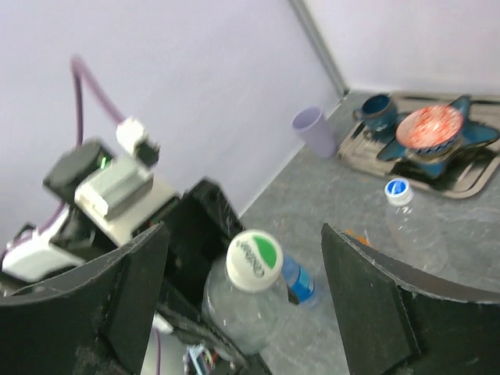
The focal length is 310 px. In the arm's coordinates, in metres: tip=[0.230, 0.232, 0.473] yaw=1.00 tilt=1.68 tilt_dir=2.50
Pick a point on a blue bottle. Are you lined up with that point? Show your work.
Blue bottle: at (298, 280)
Spot straight below the gripper: (281, 265)
Error right in the image ~ -0.131 m (measured parallel to the ground, though from here the point appears right of the landing spot)
Error up in the image ~ 0.194 m (measured parallel to the ground, though from here the point appears below the landing spot)
Image right, in the arm's axes = (cos(yaw), sin(yaw)) = (cos(1.00), sin(1.00)) = (0.540, 0.841)
Image up, in the arm's axes = (-sin(yaw), cos(yaw)) = (-0.841, 0.540)
Move = error right * image right + error up * image up = -0.131 * (0.540, 0.841) + 0.194 * (-0.841, 0.540) = (-0.234, -0.005) m
Target = tip + move = (0.230, 0.232) + (-0.234, -0.005) = (-0.004, 0.227) m
Distance to move = sqrt((-0.234)**2 + (-0.005)**2) = 0.234 m
Lined up (within 0.02 m)? 0.234 >= 0.02, so no
